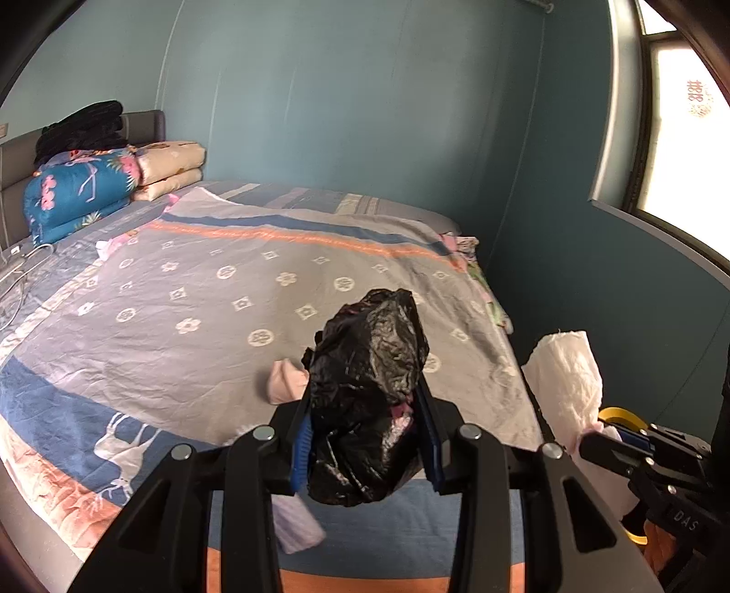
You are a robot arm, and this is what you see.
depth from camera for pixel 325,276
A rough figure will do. 64 centimeters
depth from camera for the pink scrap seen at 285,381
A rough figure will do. 33 centimeters
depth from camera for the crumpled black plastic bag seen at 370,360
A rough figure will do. 9 centimeters
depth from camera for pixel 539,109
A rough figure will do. 111 centimeters
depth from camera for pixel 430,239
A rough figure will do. 88 centimeters
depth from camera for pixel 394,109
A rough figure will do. 136 centimeters
